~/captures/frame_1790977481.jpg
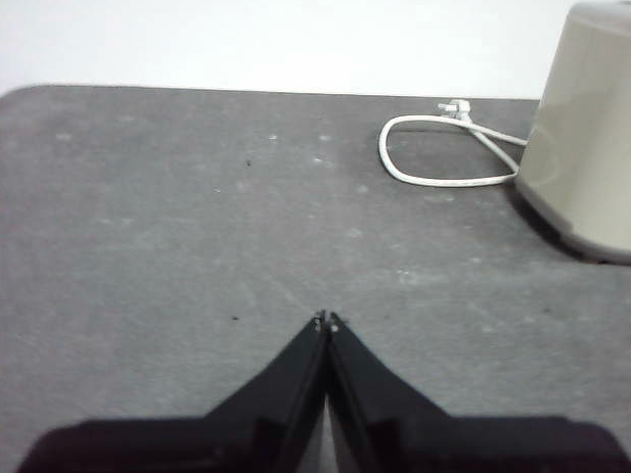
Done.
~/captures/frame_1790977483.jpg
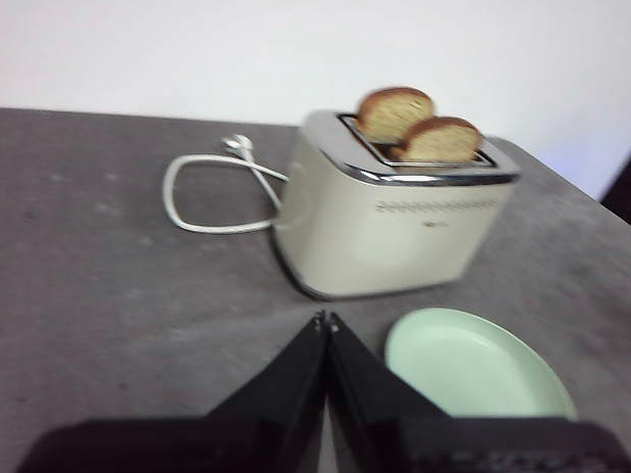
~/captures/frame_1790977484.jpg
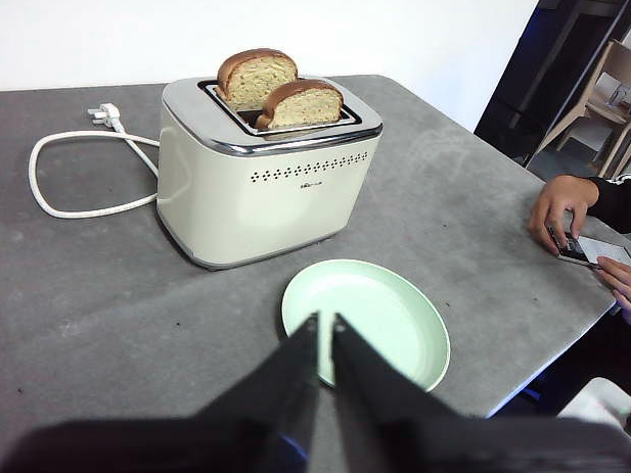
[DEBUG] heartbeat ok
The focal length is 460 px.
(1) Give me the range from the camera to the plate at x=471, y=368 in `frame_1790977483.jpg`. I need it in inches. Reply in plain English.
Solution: About 19.9 inches.
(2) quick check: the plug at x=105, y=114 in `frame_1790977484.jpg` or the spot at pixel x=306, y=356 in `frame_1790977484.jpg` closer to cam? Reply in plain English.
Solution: Closer: the spot at pixel x=306, y=356 in `frame_1790977484.jpg`
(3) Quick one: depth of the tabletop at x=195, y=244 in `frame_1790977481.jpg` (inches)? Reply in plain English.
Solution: 14.7 inches from the camera.
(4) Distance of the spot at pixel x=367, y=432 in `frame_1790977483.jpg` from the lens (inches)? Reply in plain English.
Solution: Looks like 2.9 inches.
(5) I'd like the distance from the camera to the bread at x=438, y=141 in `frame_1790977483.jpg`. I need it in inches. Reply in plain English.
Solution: 18.3 inches from the camera.
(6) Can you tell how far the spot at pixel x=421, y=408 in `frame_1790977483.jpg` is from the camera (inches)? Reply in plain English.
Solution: It's roughly 3.2 inches from the lens.
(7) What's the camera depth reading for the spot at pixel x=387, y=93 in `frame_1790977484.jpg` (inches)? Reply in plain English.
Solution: Its depth is about 45.7 inches.
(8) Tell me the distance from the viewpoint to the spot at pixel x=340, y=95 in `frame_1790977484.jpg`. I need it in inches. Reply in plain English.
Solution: The spot at pixel x=340, y=95 in `frame_1790977484.jpg` sits about 20.2 inches away.
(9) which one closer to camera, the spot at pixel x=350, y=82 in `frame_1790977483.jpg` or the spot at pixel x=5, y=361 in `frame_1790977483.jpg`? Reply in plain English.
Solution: The spot at pixel x=5, y=361 in `frame_1790977483.jpg` is closer.
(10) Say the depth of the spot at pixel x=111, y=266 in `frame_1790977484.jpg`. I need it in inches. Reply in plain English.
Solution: Roughly 20.9 inches from the viewpoint.
